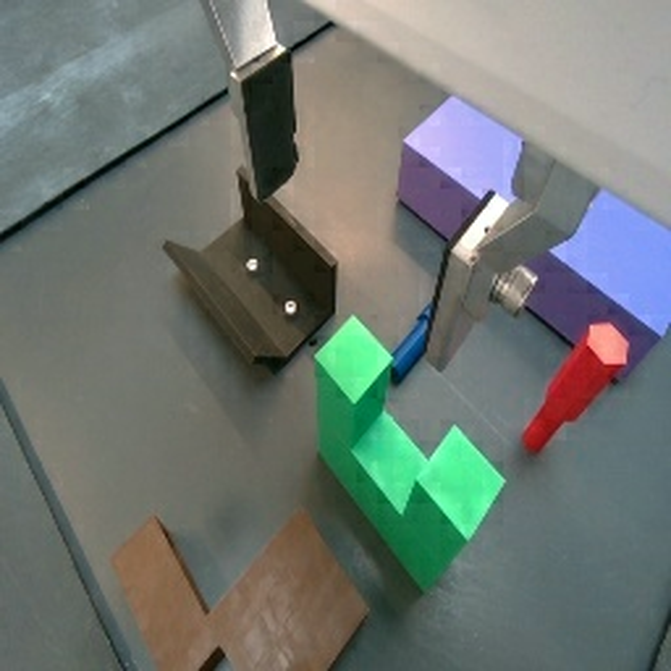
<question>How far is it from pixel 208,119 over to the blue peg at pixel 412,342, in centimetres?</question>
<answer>Pixel 208,119 and the blue peg at pixel 412,342 are 31.9 centimetres apart.</answer>
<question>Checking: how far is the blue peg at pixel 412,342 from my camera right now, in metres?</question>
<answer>In this image, the depth of the blue peg at pixel 412,342 is roughly 0.319 metres.</answer>
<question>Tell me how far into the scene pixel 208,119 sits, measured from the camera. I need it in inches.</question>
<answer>Along the camera's viewing axis, pixel 208,119 is 18.6 inches out.</answer>
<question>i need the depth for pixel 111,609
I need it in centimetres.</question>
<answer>Pixel 111,609 lies at roughly 25.6 centimetres from the camera.</answer>
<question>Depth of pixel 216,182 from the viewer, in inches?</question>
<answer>The camera is separated from pixel 216,182 by 16.7 inches.</answer>
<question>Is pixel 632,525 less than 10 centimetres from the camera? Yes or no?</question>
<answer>No.</answer>
